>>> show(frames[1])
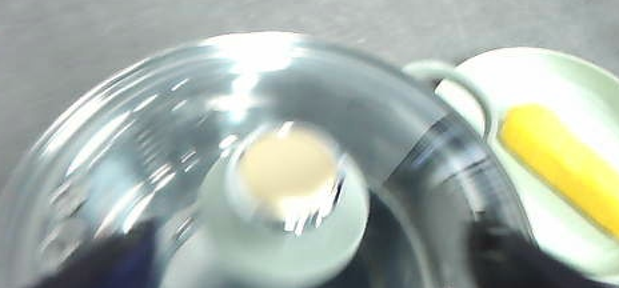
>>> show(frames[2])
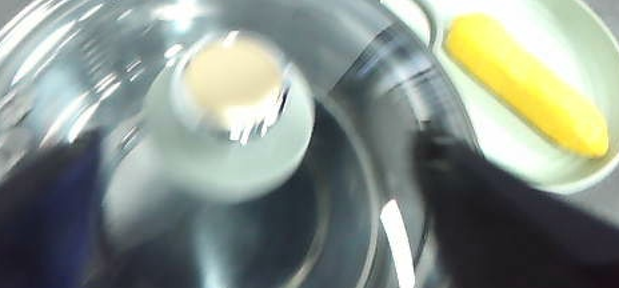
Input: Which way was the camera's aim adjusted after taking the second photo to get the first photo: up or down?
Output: up
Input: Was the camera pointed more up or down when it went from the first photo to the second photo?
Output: down
